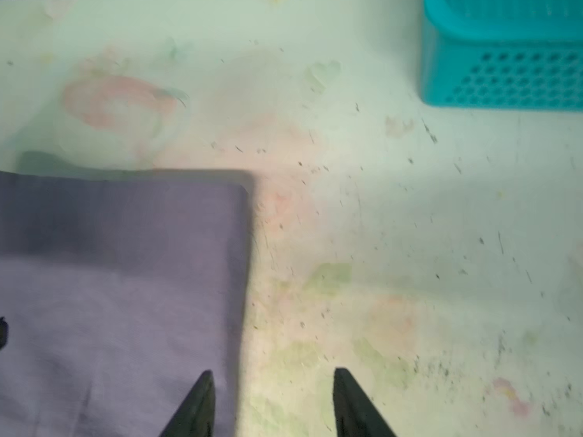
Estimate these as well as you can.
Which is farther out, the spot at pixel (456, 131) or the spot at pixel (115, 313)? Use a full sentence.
Of the two, the spot at pixel (456, 131) and the spot at pixel (115, 313), the farther is the spot at pixel (456, 131).
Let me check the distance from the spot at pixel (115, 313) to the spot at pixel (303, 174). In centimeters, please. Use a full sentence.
Between the spot at pixel (115, 313) and the spot at pixel (303, 174), the distance is 21.7 cm.
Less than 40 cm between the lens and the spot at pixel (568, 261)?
Yes.
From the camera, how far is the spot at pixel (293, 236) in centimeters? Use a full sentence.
From where the picture was taken, the spot at pixel (293, 236) is about 25.6 cm away.
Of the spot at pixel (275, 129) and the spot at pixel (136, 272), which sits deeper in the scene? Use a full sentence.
For the spot at pixel (275, 129) versus the spot at pixel (136, 272), the deeper object is the spot at pixel (275, 129).
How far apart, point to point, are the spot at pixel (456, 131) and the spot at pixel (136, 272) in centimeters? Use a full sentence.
The spot at pixel (136, 272) lies at a distance from the spot at pixel (456, 131) of about 33.3 cm.
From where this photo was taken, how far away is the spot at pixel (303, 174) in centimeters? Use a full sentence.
The distance between the camera and the spot at pixel (303, 174) comes out to 27.4 cm.
